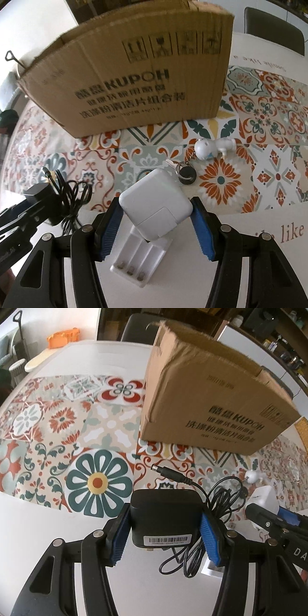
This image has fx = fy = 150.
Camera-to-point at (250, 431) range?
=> The depth is 0.186 m.
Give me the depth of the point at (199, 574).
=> The depth is 0.144 m.
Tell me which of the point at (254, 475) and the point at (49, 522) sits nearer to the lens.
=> the point at (49, 522)
